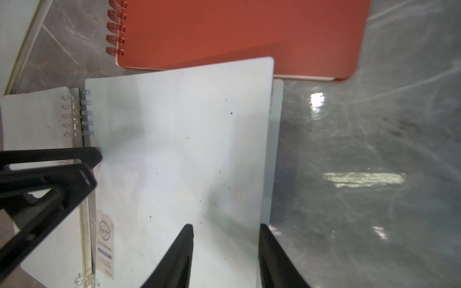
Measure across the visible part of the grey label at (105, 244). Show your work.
Real size ≈ 7.1 cm
Edges: (105, 213), (105, 275)
Size in pixels = 275 − 213 = 62 px
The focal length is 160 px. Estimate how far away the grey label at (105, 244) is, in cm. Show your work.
Depth = focal length × real size / size in pixels = 160 × 7.1 / 62 = 18.3 cm
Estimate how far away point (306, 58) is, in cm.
9.9
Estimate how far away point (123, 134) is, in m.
0.151
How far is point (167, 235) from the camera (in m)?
0.139
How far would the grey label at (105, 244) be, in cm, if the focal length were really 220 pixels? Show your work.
Depth = focal length × real size / size in pixels = 220 × 7.1 / 62 = 25.2 cm
